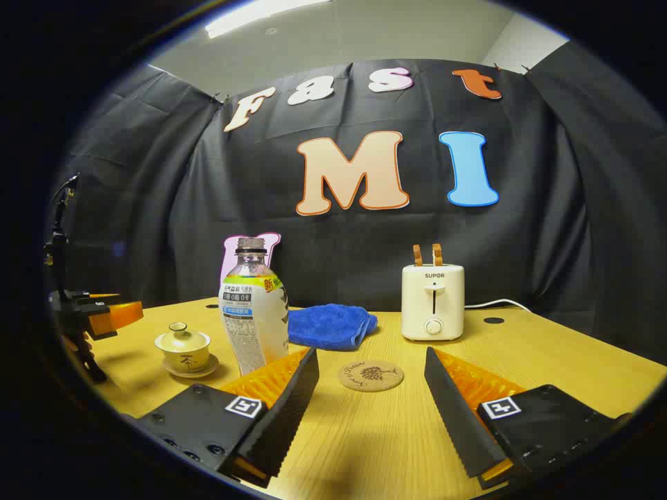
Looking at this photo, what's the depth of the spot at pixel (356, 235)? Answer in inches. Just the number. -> 32.2
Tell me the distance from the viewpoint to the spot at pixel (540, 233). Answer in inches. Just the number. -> 23.2
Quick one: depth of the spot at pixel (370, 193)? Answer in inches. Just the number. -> 31.0
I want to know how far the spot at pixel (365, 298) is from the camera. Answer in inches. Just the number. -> 32.0
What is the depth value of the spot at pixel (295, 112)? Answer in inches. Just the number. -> 37.6
